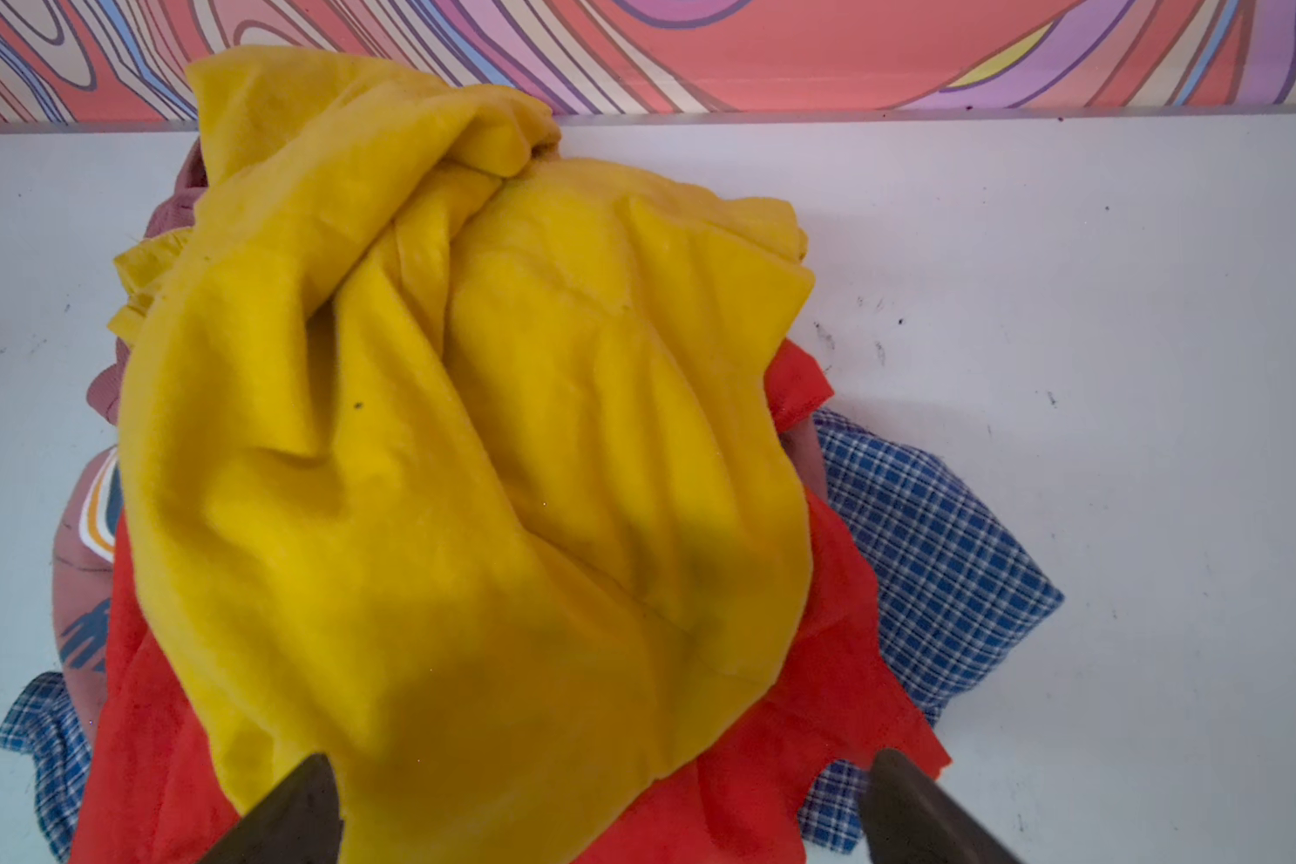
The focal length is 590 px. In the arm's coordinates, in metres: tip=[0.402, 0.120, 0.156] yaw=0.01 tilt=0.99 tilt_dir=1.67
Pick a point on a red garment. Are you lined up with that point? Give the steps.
Red garment: at (704, 841)
Going straight down, the gripper lands at: (621, 790)
Gap right in the picture ≈ 0.021 m
Gap up in the picture ≈ -0.011 m
Picture right, in the arm's axes = (cos(yaw), sin(yaw)) = (cos(0.01), sin(0.01)) = (1.000, 0.010)
Picture up, in the arm's axes = (-sin(yaw), cos(yaw)) = (-0.010, 1.000)
Move = gap right × picture right + gap up × picture up = 0.021 × (1.000, 0.010) + (-0.011) × (-0.010, 1.000) = (0.021, -0.011) m
Target = tip + move = (0.402, 0.120) + (0.021, -0.011) = (0.423, 0.109) m
Distance to move = √(0.021² + (-0.011)²) = 0.024 m
Lined up (within 0.02 m)? 0.024 ≥ 0.02, so no
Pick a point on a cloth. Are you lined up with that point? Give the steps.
Cloth: at (42, 729)
Going straight down, the gripper lands at: (621, 790)
Gap right in the picture ≈ -0.183 m
Gap up in the picture ≈ 0.018 m
Picture right, in the arm's axes = (cos(yaw), sin(yaw)) = (cos(0.01), sin(0.01)) = (1.000, 0.010)
Picture up, in the arm's axes = (-sin(yaw), cos(yaw)) = (-0.010, 1.000)
Move = gap right × picture right + gap up × picture up = -0.183 × (1.000, 0.010) + 0.018 × (-0.010, 1.000) = (-0.183, 0.016) m
Target = tip + move = (0.402, 0.120) + (-0.183, 0.016) = (0.219, 0.136) m
Distance to move = √((-0.183)² + 0.016²) = 0.184 m
Lined up (within 0.02 m)? 0.184 ≥ 0.02, so no
